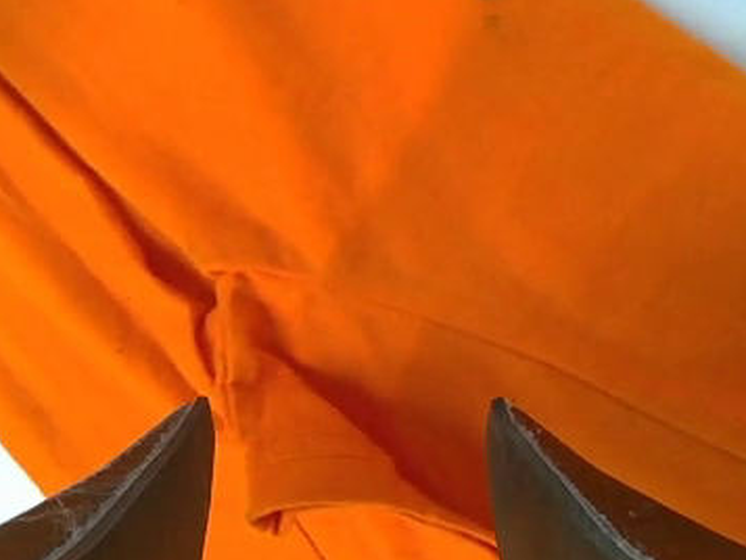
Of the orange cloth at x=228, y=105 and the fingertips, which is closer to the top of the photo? the orange cloth at x=228, y=105
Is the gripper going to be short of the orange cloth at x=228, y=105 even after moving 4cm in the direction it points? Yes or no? yes
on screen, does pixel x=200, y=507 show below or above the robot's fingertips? below
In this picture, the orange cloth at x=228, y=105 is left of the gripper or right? left
